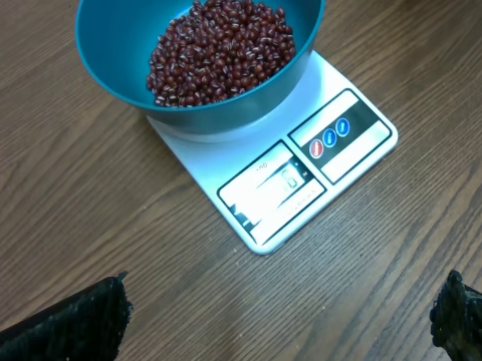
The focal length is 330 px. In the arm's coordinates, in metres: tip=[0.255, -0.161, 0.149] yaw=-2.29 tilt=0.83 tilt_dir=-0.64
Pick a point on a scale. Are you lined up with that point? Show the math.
Scale: at (271, 168)
Where the gripper would land, going straight down: (303, 303)
Gap right in the picture: about -0.024 m
Gap up in the picture: about 0.099 m
Picture right, in the arm's axes = (cos(yaw), sin(yaw)) = (cos(-2.29), sin(-2.29)) = (-0.659, -0.752)
Picture up, in the arm's axes = (-sin(yaw), cos(yaw)) = (0.752, -0.659)
Move = gap right * picture right + gap up * picture up = -0.024 * (-0.659, -0.752) + 0.099 * (0.752, -0.659) = (0.090, -0.047) m
New position = tip + move = (0.255, -0.161) + (0.090, -0.047) = (0.345, -0.208) m
Length of the move = sqrt(0.090^2 + (-0.047)^2) = 0.102 m
Lined up (within 0.02 m)? 0.102 >= 0.02, so no
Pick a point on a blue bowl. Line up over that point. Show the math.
Blue bowl: at (119, 24)
Where the gripper would land, going straight down: (303, 303)
Gap right in the picture: about -0.137 m
Gap up in the picture: about 0.198 m
Picture right, in the arm's axes = (cos(yaw), sin(yaw)) = (cos(-2.29), sin(-2.29)) = (-0.659, -0.752)
Picture up, in the arm's axes = (-sin(yaw), cos(yaw)) = (0.752, -0.659)
Move = gap right * picture right + gap up * picture up = -0.137 * (-0.659, -0.752) + 0.198 * (0.752, -0.659) = (0.239, -0.027) m
New position = tip + move = (0.255, -0.161) + (0.239, -0.027) = (0.494, -0.188) m
Length of the move = sqrt(0.239^2 + (-0.027)^2) = 0.241 m
Lined up already (within 0.02 m)? 0.241 >= 0.02, so no
